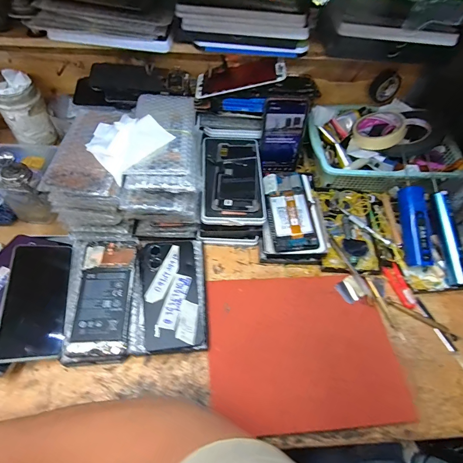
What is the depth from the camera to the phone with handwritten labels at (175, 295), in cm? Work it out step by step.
Edge pixels: (170, 243), (177, 350)
Real size parallel to the image plane ≈ 15.4 cm
Size in pixels = √((177 − 170)² + (350 − 243)²) = 107 px
Focal length ≈ 320 px
Distance from the camera = focal length × real size ÷ size in pixels = 320 × 15.4 ÷ 107 = 46.1 cm
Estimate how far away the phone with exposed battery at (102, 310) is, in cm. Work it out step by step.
Edge pixels: (105, 240), (95, 363)
Real size parallel to the image plane ≈ 16.9 cm
Size in pixels = √((105 − 95)² + (363 − 240)²) = 123 px
Distance from the camera = focal length × real size ÷ size in pixels = 320 × 16.9 ÷ 123 = 44.0 cm
